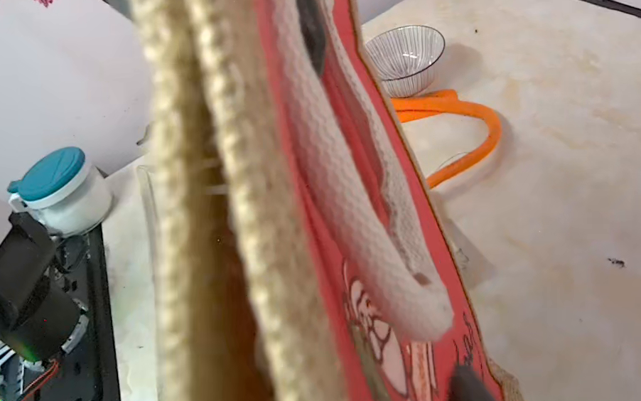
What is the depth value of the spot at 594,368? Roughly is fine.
0.35 m

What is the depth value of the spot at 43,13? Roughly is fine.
0.65 m

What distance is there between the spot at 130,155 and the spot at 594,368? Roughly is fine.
0.70 m

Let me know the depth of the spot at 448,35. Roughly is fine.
0.69 m

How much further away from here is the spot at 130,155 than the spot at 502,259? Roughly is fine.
0.36 m

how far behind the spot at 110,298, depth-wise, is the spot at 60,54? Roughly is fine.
0.11 m

